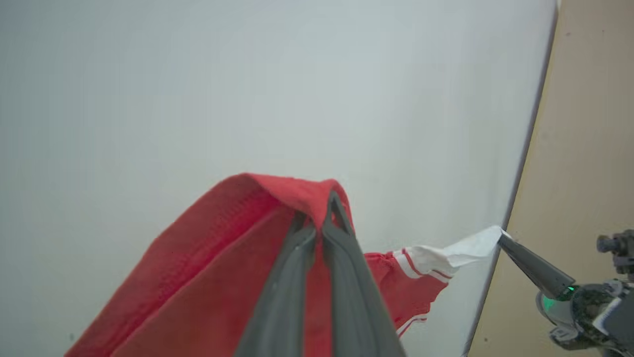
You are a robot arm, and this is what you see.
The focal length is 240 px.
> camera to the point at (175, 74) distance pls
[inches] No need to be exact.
12
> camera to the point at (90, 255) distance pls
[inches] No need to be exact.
11
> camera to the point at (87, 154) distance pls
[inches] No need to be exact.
11
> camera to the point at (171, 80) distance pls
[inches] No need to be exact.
12
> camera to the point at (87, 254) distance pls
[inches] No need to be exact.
11
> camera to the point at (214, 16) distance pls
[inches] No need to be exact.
13
